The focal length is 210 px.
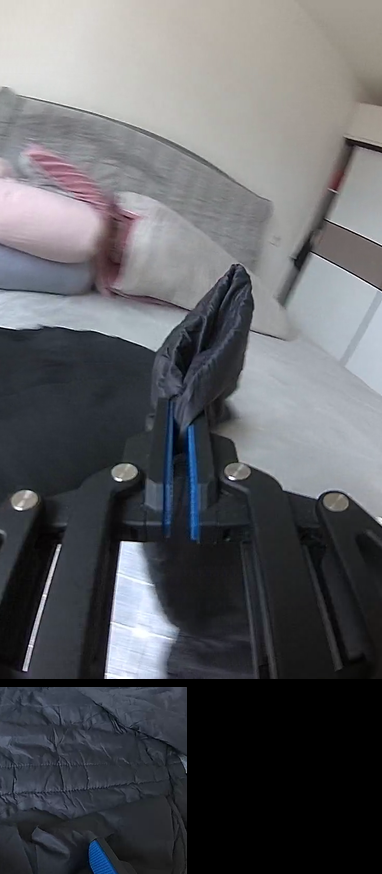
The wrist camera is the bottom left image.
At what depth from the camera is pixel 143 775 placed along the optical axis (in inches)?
7.83

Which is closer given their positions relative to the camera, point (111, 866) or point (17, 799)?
point (111, 866)

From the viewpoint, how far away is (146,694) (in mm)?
298

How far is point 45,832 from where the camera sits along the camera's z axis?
0.403 ft

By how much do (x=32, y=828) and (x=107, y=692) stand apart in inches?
8.55

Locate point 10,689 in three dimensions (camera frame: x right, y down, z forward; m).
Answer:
(-0.097, -0.116, 0.235)

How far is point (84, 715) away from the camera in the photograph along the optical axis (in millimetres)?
234

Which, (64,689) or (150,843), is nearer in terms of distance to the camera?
(150,843)

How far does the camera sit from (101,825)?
0.142m

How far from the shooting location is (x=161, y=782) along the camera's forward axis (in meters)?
0.200

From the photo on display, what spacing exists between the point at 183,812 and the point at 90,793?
0.089 meters

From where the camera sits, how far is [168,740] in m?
0.249

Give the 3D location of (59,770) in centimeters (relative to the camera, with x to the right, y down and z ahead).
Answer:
(-2.8, -0.8, 17.6)

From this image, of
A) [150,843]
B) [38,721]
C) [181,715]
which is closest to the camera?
[150,843]

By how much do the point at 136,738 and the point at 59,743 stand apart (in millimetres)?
92

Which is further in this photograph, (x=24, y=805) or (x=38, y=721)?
(x=38, y=721)

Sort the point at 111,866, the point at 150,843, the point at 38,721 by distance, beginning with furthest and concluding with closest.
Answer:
the point at 38,721 → the point at 150,843 → the point at 111,866

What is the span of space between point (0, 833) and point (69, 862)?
4.6cm

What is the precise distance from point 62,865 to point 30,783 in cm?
7.4

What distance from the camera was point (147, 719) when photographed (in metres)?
0.256

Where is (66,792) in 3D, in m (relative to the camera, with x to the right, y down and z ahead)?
(-0.021, 0.009, 0.164)

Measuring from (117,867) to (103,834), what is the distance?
1.84 inches

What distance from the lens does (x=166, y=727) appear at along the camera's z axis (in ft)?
0.846
